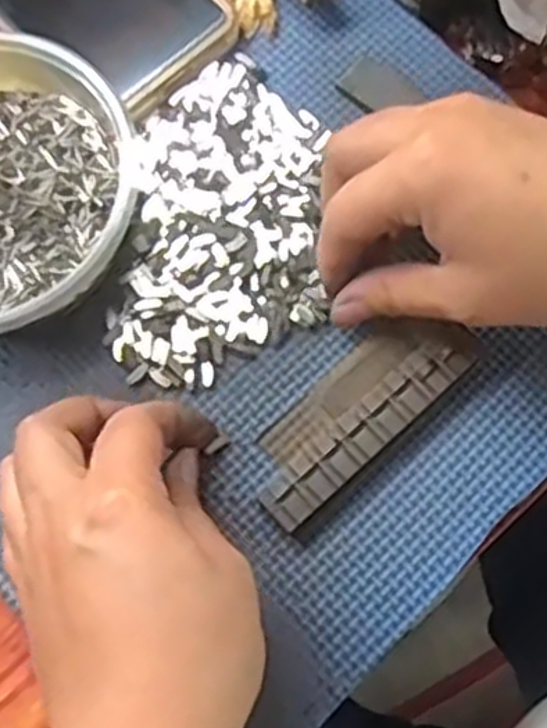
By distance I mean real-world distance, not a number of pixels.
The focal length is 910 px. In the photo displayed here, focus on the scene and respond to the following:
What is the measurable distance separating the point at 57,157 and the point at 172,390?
0.096m

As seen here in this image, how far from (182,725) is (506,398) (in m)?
0.166

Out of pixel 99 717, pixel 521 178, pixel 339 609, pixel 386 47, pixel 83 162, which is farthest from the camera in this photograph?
pixel 386 47

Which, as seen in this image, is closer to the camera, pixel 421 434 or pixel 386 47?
pixel 421 434

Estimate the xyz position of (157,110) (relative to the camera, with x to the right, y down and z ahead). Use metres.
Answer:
(-0.047, -0.103, 0.387)

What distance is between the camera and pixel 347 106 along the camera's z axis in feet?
1.243

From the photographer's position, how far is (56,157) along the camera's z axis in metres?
0.352

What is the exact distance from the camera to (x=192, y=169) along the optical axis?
1.205 feet

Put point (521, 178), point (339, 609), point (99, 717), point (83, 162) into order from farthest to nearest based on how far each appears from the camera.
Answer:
point (83, 162) > point (339, 609) > point (521, 178) > point (99, 717)

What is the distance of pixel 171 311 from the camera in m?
0.350

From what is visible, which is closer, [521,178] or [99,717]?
[99,717]

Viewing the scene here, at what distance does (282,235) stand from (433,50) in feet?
0.350

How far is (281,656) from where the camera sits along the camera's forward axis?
0.309 meters

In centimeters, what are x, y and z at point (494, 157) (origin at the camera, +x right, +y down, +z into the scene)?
(6.6, -6.2, 27.3)

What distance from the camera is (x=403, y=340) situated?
343 millimetres

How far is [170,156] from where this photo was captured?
0.373m

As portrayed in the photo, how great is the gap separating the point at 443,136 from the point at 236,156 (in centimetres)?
11.0

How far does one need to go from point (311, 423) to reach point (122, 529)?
0.098 meters

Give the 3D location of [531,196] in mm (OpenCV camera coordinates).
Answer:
(77, -50, 270)

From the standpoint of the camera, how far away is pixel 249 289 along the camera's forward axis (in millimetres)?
353

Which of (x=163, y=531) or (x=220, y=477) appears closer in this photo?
(x=163, y=531)

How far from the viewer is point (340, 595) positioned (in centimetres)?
31.6

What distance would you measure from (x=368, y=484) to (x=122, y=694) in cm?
12.2
